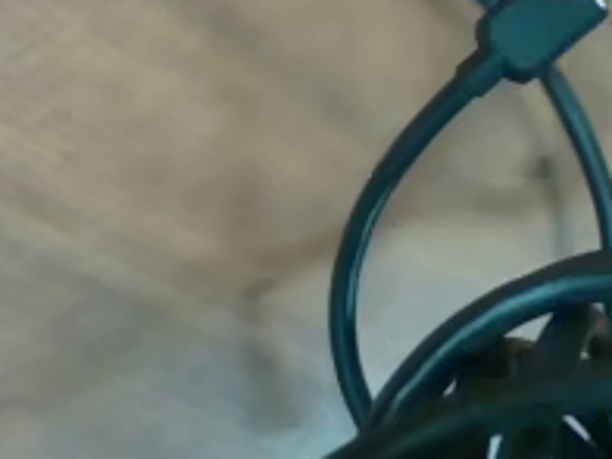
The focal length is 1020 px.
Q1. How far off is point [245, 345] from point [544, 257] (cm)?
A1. about 8.3 centimeters

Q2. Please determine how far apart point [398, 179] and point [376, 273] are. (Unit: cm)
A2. about 2.5 centimeters

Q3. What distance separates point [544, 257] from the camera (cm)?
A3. about 25.4 centimeters

